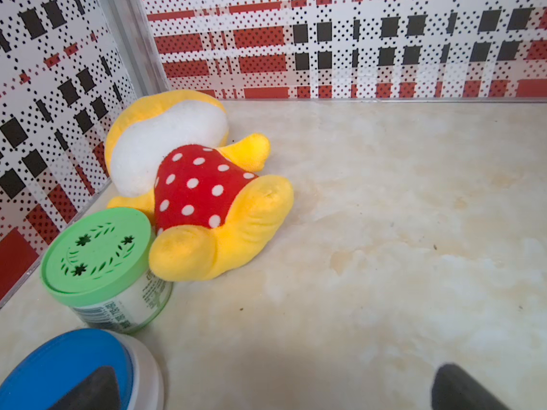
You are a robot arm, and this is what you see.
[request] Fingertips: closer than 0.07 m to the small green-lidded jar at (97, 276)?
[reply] No
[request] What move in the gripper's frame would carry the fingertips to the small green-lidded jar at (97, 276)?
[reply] Left: 0.106 m, then down: 0.038 m, then forward: 0.092 m
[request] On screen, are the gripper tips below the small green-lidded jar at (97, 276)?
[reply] Yes
